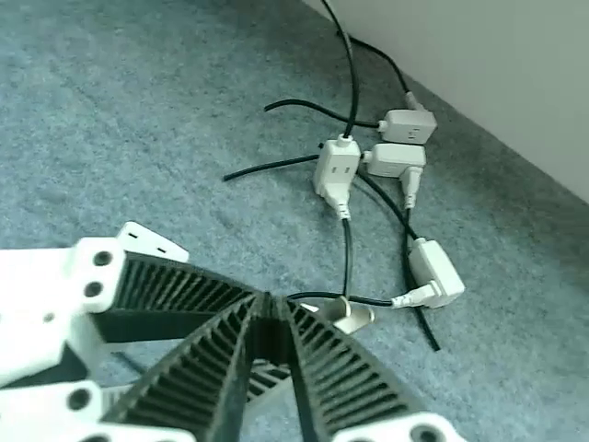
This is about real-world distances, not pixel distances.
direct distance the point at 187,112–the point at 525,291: 329 mm
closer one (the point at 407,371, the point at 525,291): the point at 407,371
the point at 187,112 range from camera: 359 mm
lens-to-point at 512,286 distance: 357 mm
